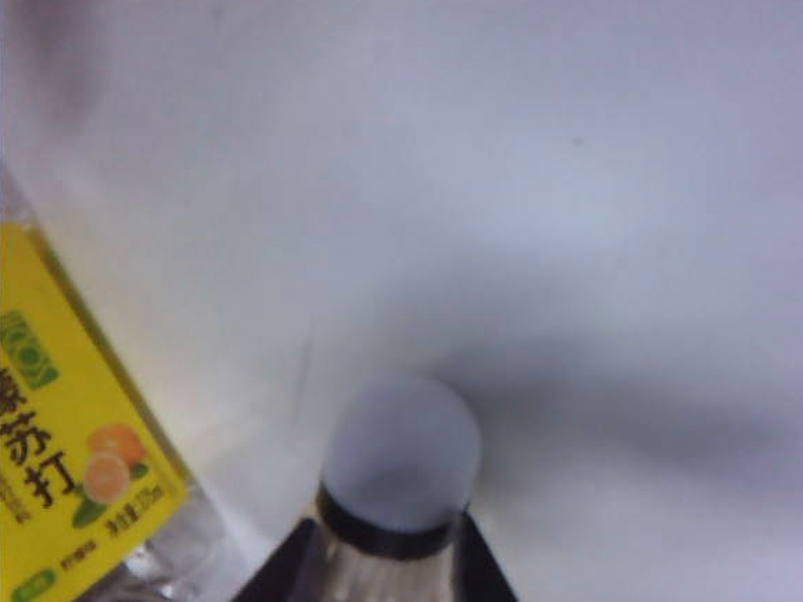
* **jaw tips to the bottle located at (79, 448) forward along the tool axis:** 5 cm
* **fingertip-to-bottle located at (79, 448) lateral offset:** left 8 cm
